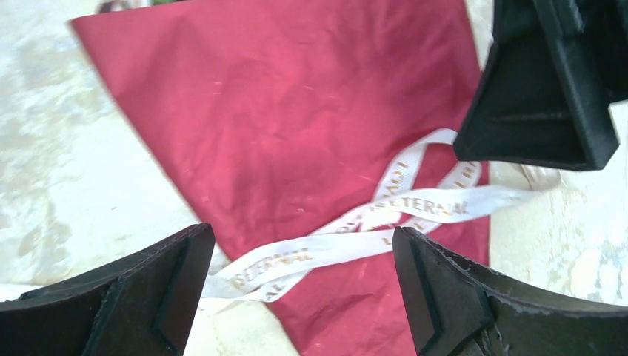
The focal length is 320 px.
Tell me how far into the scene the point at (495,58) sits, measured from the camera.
14.0 cm

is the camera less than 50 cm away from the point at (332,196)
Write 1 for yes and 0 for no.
1

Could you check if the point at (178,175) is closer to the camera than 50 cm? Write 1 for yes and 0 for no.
1

